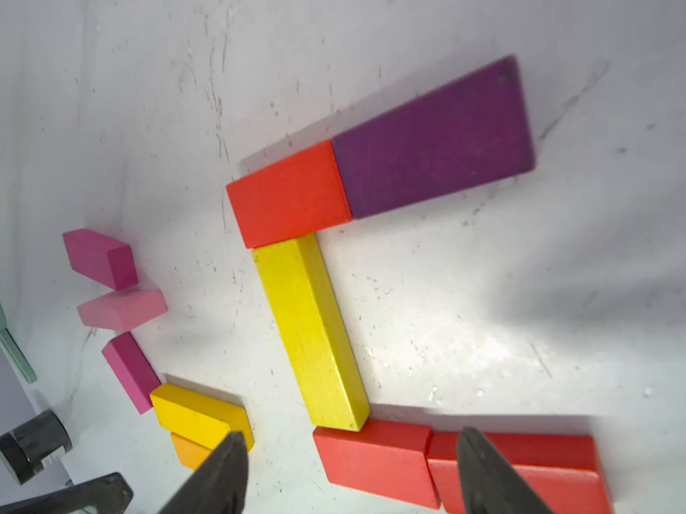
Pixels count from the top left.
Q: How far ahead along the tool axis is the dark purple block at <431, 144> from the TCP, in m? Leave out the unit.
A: 0.042
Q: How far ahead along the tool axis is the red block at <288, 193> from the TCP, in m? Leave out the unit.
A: 0.066
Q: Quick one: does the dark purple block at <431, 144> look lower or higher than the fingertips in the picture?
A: higher
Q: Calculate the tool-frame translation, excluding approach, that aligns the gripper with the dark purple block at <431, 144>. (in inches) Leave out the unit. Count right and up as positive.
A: [0.9, 2.9]
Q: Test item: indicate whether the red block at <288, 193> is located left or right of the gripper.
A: left
